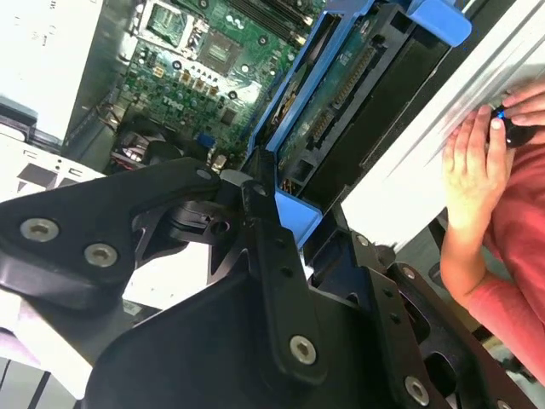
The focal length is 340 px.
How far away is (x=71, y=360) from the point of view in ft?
0.20

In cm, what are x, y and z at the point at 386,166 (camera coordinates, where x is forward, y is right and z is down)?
(53.4, 18.2, -5.7)

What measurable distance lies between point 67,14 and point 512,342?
0.80m

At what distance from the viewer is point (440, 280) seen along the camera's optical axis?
802 mm

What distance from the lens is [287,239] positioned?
0.302 feet

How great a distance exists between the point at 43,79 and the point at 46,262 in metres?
0.28

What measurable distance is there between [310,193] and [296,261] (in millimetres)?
50

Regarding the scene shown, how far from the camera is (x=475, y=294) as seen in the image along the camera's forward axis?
669mm

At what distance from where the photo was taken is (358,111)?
0.400ft

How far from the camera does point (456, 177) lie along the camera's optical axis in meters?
0.51

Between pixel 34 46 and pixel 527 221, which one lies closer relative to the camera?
pixel 34 46

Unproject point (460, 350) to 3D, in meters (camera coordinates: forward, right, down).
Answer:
(0.092, 0.052, 0.041)

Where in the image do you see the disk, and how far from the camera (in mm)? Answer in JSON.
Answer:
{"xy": [341, 112], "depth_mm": 124}

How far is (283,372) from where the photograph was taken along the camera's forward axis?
58mm

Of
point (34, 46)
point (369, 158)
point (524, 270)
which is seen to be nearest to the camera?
point (369, 158)

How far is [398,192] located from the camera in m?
0.57

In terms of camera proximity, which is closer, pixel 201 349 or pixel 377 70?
pixel 201 349
